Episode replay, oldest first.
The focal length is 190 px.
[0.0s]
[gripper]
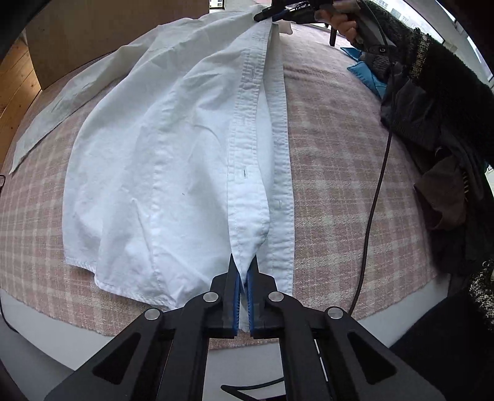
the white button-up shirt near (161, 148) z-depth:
151 mm
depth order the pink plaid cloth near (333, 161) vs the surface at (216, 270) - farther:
the pink plaid cloth near (333, 161)
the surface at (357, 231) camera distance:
167 mm
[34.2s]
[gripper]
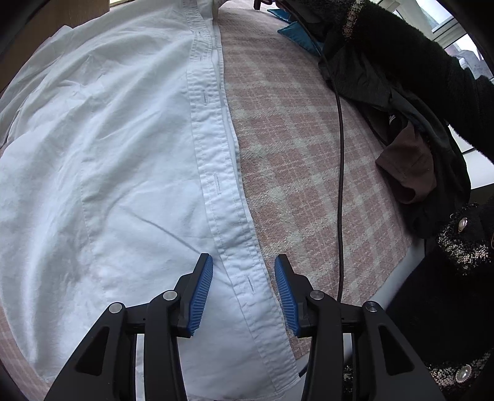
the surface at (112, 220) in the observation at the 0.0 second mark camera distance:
131 mm
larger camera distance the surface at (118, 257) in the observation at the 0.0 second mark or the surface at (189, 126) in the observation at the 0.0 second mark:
the surface at (189, 126) in the observation at the 0.0 second mark
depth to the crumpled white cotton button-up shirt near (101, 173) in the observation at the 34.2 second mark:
110 mm
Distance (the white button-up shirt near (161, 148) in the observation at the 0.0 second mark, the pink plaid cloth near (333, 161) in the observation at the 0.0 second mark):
176 mm
